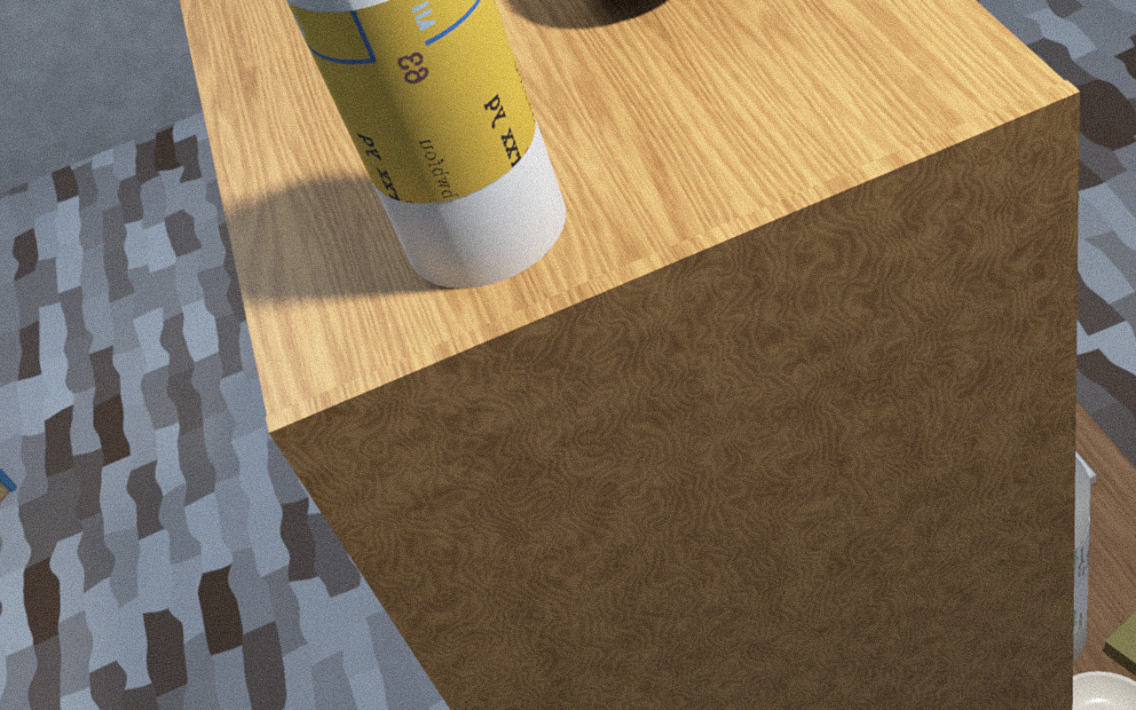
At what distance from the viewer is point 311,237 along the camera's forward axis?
0.521 meters

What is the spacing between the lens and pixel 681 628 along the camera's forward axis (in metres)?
0.602

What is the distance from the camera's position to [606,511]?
1.753 feet

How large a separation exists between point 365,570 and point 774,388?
6.61 inches

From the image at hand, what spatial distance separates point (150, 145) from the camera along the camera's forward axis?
3.594 metres

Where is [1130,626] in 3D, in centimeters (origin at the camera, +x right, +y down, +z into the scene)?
(41.4, 20.0, 101.3)

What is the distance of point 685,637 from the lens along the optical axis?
1.994 feet

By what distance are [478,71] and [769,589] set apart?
0.286 metres

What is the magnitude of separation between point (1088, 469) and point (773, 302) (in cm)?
72.9

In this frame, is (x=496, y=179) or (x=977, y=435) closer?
(x=496, y=179)

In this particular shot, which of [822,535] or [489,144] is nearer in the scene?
[489,144]

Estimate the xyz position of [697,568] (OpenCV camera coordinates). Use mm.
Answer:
(54, 90, 577)

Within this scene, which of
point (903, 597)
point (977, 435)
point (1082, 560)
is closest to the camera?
point (977, 435)

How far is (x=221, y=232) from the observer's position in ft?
10.681

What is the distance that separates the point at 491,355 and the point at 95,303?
2.941 m

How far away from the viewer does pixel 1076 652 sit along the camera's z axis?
102.0 cm

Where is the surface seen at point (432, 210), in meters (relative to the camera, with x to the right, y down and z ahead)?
(-0.045, -0.047, 0.453)

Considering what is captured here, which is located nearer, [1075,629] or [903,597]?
[903,597]

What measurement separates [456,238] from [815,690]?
1.091 ft

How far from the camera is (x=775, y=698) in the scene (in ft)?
2.183

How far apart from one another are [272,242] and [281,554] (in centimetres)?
209.3

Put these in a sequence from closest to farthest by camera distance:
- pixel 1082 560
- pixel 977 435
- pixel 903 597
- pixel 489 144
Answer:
pixel 489 144, pixel 977 435, pixel 903 597, pixel 1082 560

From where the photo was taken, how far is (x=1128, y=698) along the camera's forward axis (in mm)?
987
